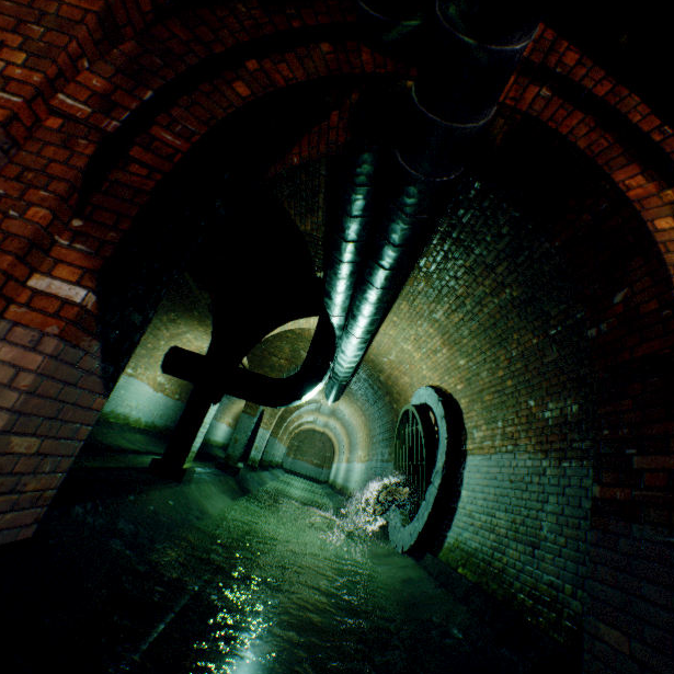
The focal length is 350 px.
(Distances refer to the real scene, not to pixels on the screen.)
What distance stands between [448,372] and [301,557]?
14.0 feet

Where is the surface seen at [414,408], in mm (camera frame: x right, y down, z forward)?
(1646, 1496, 7388)

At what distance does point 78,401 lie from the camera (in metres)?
1.99

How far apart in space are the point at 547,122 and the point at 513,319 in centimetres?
271

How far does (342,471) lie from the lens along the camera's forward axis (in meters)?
23.3

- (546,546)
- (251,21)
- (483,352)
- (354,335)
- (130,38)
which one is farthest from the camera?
(354,335)

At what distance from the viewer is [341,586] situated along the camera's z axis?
16.6 ft

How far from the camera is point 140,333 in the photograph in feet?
7.79

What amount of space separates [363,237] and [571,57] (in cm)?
260

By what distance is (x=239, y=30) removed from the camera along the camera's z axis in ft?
7.63

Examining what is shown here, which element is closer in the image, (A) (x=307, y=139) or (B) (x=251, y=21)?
(B) (x=251, y=21)

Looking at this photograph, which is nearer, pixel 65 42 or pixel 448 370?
pixel 65 42

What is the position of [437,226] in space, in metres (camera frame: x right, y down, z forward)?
(1.38, -1.52, 4.79)

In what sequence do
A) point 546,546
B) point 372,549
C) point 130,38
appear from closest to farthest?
point 130,38, point 546,546, point 372,549

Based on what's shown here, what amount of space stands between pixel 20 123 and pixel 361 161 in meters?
2.56

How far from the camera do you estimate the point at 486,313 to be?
5236 mm

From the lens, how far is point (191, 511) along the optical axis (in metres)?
5.33

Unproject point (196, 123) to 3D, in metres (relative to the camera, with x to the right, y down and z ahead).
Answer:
(-0.88, -1.35, 2.21)

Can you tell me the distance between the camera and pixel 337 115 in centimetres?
279

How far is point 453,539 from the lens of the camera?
17.8ft

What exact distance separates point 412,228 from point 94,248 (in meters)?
2.79

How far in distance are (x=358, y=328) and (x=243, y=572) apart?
3968mm

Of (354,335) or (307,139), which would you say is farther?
(354,335)
